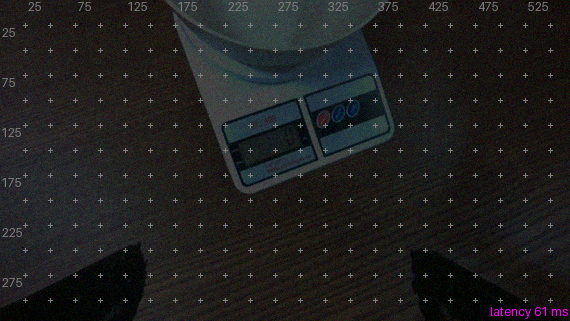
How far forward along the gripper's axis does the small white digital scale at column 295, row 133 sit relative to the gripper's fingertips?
15.9 cm
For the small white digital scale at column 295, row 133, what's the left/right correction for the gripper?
right by 0.8 cm
